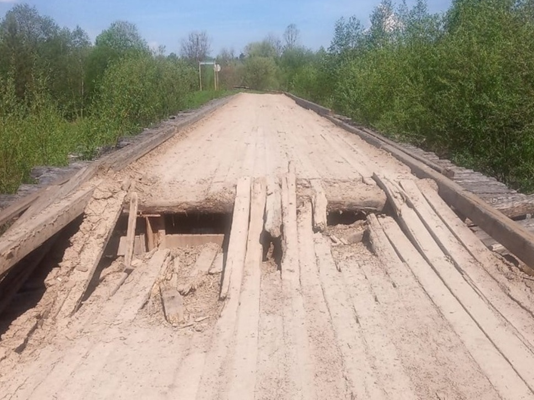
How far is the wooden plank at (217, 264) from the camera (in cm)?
543.9
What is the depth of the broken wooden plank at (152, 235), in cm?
622.1
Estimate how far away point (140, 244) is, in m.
6.148
